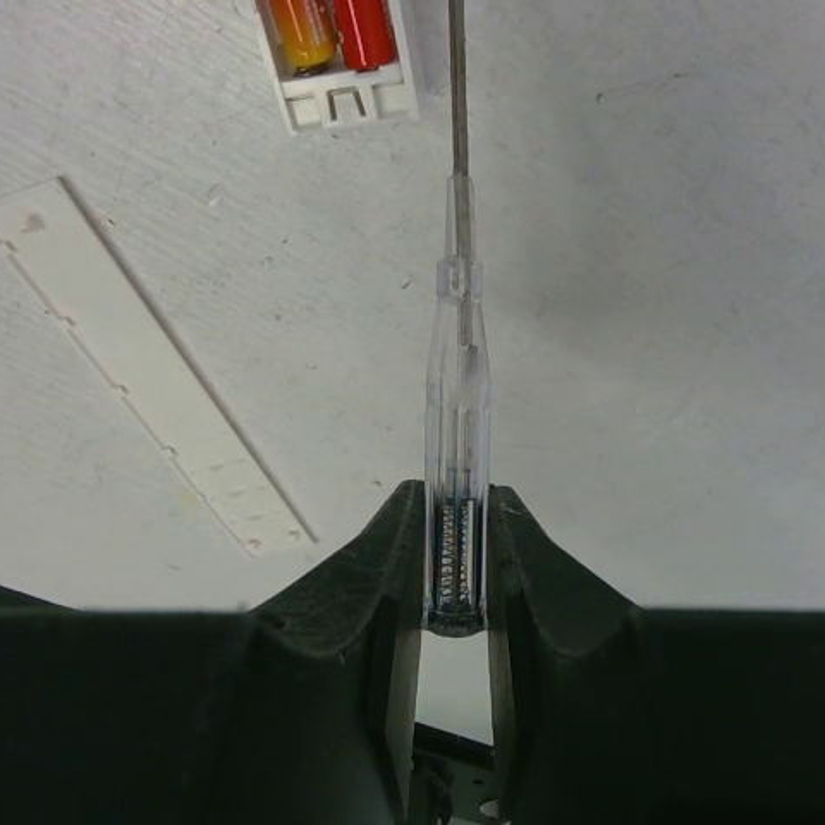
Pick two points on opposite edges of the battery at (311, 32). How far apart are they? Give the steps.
Real span: about 1.0 cm
Opposite edges: (282, 40), (331, 27)
Span in pixels = sqrt((331 - 282)^2 + (40 - 27)^2) = 51 px
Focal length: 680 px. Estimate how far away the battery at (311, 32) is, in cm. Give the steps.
Distance from the camera = focal length * real span / span in pixels = 680 * 1.0 / 51 = 13.3 cm
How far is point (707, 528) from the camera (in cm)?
25.4
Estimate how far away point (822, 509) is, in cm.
24.7
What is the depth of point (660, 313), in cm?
19.4
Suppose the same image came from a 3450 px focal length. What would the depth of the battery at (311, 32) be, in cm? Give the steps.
Distance from the camera = focal length * real span / span in pixels = 3450 * 1.0 / 51 = 67.6 cm
